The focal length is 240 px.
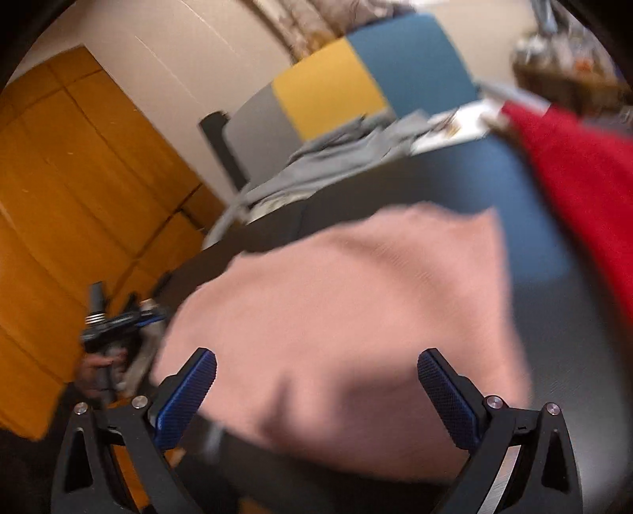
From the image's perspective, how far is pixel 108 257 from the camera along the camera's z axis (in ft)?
3.026

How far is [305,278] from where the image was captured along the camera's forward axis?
0.938 feet

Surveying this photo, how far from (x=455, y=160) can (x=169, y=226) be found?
1.463 meters

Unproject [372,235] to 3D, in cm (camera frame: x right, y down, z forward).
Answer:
(6.3, -4.6, 25.9)

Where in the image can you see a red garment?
(574, 165)

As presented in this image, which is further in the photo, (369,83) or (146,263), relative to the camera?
(146,263)

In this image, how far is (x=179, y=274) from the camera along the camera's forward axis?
0.799 metres

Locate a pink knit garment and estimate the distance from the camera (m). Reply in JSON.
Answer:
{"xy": [336, 284], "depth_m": 0.250}

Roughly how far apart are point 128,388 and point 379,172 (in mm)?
741

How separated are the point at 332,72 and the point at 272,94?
0.280 metres

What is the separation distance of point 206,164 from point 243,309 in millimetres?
1533

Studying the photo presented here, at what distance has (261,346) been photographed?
0.837 ft

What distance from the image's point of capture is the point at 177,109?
3.604ft

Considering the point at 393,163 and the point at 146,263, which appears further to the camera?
the point at 146,263

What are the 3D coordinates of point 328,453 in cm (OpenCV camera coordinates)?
(1.0, 12.9, 14.5)

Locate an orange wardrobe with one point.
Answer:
[79,177]

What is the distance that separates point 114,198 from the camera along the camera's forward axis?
97.9 cm

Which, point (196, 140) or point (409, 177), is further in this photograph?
point (196, 140)

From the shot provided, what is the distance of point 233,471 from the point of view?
0.620 feet

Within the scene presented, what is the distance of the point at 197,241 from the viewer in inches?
55.12
